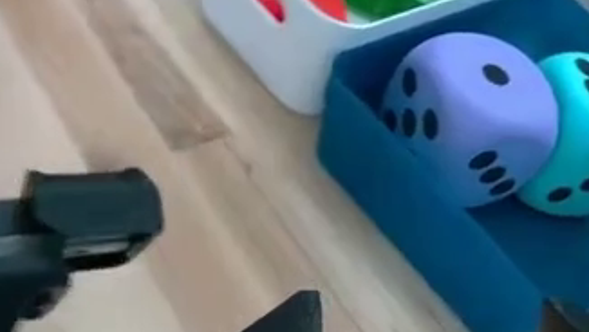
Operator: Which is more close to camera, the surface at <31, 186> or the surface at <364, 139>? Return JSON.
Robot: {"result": "surface at <31, 186>"}
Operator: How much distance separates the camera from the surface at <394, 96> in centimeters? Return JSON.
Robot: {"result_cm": 34.7}
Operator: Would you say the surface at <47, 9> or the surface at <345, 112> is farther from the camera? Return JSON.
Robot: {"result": "surface at <47, 9>"}
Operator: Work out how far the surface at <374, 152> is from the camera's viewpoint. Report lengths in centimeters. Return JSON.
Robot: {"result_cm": 31.6}
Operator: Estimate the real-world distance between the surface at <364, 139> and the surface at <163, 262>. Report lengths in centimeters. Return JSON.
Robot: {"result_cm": 12.1}
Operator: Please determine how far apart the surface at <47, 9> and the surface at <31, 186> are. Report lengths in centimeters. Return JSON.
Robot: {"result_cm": 25.3}
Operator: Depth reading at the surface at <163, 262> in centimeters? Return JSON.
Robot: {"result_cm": 29.8}
